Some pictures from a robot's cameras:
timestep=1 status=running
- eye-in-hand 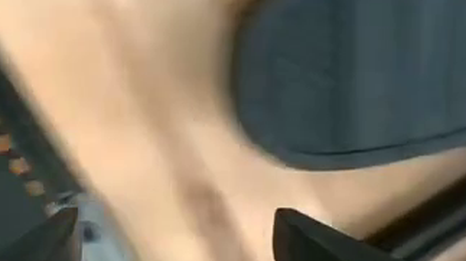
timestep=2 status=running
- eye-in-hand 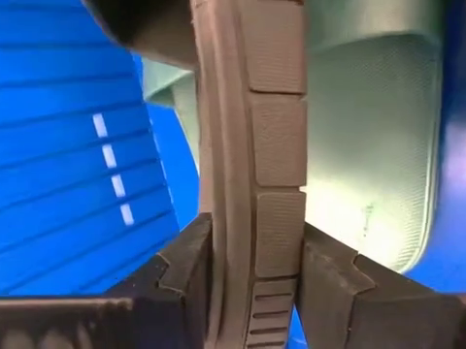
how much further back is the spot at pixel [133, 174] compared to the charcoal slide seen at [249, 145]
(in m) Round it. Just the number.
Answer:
0.26
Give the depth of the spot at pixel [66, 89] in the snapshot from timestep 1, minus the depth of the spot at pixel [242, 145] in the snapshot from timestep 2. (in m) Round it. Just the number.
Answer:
0.13
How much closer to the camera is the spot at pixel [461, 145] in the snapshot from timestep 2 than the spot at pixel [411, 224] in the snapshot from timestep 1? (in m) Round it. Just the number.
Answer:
0.10
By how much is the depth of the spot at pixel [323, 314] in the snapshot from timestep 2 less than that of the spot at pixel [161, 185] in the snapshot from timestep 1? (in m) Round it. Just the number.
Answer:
0.16
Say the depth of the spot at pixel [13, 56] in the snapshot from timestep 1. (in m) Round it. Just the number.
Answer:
0.20
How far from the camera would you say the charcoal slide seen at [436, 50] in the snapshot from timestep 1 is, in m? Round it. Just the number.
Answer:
0.19
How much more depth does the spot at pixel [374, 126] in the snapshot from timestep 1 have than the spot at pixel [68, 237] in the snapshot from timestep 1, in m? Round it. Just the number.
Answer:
0.11
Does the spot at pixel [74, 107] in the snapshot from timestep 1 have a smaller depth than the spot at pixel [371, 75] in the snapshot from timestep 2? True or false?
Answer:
false
